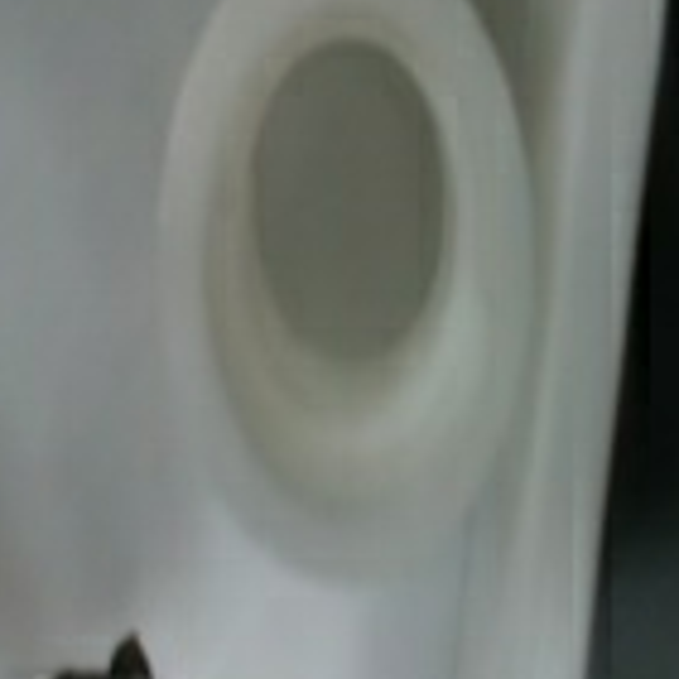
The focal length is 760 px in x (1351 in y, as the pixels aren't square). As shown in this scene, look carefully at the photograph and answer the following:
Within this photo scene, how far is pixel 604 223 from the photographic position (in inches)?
2.83

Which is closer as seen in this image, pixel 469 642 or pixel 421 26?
pixel 421 26

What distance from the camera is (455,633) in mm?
102

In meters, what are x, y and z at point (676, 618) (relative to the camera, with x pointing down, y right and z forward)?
(0.023, 0.048, 0.106)

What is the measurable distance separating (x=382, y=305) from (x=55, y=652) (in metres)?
0.048

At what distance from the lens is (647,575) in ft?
0.344

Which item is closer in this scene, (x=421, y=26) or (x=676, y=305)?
(x=421, y=26)

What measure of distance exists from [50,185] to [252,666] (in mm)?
42

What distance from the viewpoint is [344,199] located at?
9.5 centimetres

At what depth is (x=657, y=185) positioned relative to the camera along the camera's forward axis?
9.8cm

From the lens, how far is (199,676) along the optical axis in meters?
0.103

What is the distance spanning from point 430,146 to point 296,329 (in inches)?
0.84

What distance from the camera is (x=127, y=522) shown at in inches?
3.94

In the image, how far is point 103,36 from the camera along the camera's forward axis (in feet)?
0.305

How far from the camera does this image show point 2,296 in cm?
9.7

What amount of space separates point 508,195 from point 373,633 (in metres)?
0.044

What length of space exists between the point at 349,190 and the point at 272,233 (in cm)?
1.0

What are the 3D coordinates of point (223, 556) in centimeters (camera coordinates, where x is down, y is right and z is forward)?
(1.6, -1.5, 10.1)

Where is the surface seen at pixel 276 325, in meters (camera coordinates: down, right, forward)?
(-0.001, -0.008, 0.096)
